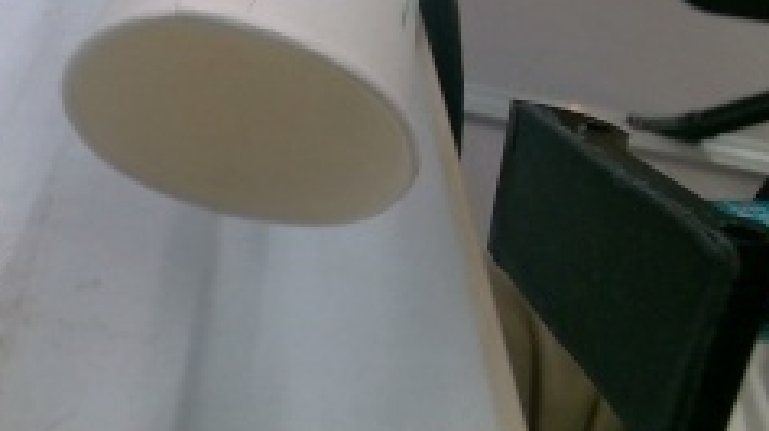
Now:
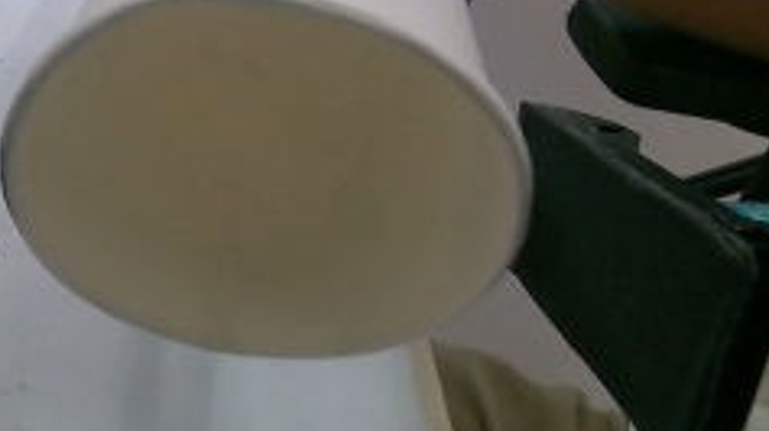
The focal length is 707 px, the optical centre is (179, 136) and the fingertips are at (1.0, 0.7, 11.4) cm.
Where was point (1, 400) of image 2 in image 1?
[77, 294]
